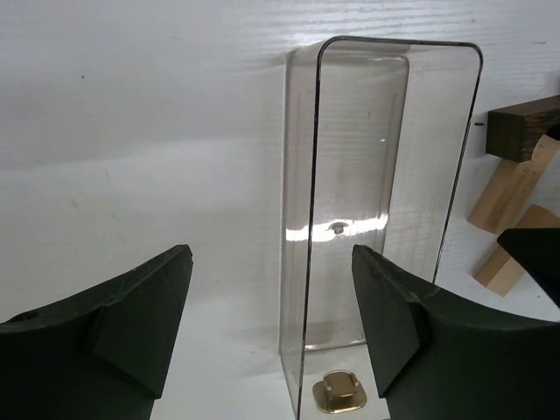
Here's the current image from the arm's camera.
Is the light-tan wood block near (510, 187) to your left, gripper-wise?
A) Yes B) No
B
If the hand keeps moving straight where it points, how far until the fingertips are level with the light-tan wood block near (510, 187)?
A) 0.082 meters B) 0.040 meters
A
